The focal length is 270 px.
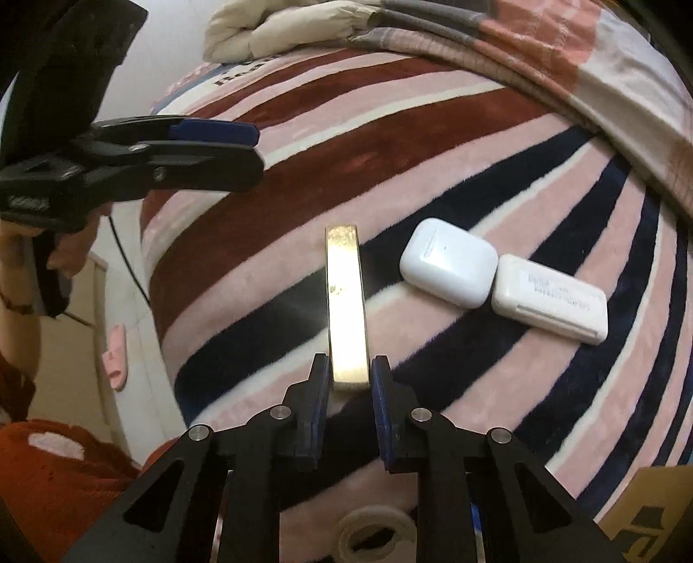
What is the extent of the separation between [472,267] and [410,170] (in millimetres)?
92

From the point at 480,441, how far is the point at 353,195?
158 mm

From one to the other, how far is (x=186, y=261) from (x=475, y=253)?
0.631 ft

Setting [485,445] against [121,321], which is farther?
[121,321]

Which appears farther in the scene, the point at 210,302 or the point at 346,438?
the point at 210,302

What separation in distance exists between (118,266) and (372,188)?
4.376ft

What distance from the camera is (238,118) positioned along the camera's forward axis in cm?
25.3

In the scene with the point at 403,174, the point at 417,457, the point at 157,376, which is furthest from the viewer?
the point at 157,376

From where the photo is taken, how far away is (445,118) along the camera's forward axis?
0.668ft

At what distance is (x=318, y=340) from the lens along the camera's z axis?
13.6 cm

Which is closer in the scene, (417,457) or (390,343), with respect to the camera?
(417,457)

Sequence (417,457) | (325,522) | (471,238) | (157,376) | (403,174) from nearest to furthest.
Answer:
(417,457)
(325,522)
(471,238)
(403,174)
(157,376)

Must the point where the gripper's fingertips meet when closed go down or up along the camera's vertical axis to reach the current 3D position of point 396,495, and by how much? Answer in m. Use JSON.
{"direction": "down", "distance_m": 0.059}

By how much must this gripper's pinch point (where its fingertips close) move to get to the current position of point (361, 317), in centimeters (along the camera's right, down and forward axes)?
(0.7, -2.6, 0.2)

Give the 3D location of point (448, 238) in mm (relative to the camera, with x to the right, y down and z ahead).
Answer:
(56, -31, 136)

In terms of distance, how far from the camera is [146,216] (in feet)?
0.750

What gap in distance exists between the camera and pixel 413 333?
0.133 metres

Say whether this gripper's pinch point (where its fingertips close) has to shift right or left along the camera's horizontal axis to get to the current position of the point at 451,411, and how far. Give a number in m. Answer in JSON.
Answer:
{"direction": "right", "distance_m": 0.050}

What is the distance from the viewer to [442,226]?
0.457ft

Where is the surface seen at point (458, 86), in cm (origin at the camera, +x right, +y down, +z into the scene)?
(14.2, -26.1, 23.5)

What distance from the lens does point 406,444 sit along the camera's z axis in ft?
0.220

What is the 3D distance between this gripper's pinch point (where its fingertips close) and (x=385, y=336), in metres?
0.025

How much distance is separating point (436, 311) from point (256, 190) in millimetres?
155

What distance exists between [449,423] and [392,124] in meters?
0.235

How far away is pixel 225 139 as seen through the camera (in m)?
0.135

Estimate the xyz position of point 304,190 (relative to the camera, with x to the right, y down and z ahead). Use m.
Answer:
(-0.029, -0.075, 0.179)

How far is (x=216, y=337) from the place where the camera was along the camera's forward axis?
143mm
